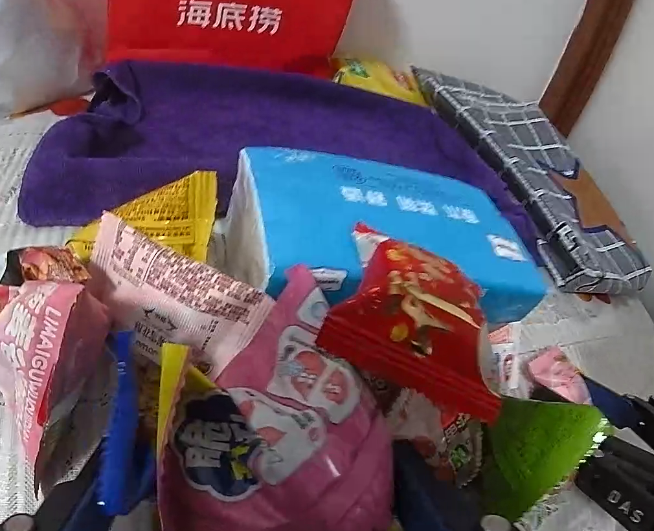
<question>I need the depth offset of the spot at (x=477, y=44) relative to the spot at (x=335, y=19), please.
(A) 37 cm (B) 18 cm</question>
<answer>B</answer>
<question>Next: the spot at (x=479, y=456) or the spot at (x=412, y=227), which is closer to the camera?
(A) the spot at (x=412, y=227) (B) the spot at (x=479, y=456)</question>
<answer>B</answer>
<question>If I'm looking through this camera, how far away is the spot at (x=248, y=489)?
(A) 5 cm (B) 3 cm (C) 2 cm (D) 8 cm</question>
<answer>D</answer>
